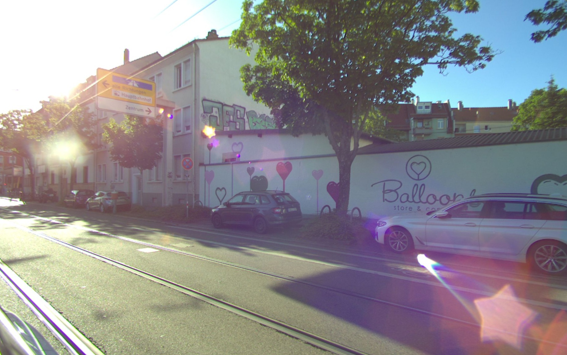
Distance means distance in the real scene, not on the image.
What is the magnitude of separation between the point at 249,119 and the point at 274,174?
8.96m

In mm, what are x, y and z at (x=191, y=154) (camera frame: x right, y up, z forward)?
(-5978, 1472, 20606)

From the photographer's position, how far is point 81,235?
32.6 feet

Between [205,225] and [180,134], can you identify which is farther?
[180,134]

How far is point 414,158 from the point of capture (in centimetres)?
1123

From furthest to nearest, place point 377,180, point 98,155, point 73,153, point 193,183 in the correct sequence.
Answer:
point 98,155, point 73,153, point 193,183, point 377,180

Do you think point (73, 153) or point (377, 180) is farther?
point (73, 153)

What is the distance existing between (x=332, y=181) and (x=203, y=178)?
374 inches

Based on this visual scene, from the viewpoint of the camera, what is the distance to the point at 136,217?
702 inches

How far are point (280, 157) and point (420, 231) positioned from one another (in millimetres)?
9384

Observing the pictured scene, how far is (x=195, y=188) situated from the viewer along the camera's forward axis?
2025cm

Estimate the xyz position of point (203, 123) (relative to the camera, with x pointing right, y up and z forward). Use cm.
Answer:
(-519, 338, 2044)

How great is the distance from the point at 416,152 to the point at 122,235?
1046 centimetres

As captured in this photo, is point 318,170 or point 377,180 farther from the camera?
point 318,170

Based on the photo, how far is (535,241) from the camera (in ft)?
20.0

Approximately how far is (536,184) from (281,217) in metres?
7.59

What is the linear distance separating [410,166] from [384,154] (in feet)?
3.40

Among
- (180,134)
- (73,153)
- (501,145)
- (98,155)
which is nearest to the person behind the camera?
(501,145)

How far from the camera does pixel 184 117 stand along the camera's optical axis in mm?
21606

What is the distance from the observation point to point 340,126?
1003 cm

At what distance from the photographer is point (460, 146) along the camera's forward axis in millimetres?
10234

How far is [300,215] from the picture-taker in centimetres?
1147

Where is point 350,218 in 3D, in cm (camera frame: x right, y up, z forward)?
(215, -127, 1013)
